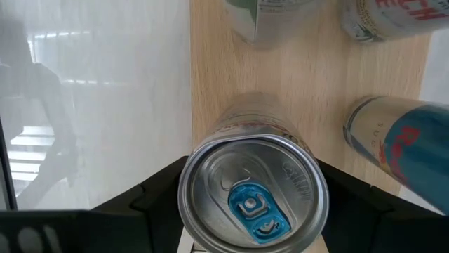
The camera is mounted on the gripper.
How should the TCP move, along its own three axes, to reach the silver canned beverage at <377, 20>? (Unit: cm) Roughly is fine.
right: 8, up: 7, forward: 6
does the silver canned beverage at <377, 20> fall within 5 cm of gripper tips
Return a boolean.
False
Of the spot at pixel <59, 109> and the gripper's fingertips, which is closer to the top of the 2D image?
The spot at pixel <59, 109>
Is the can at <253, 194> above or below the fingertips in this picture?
Below
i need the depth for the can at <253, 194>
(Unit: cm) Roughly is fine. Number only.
8
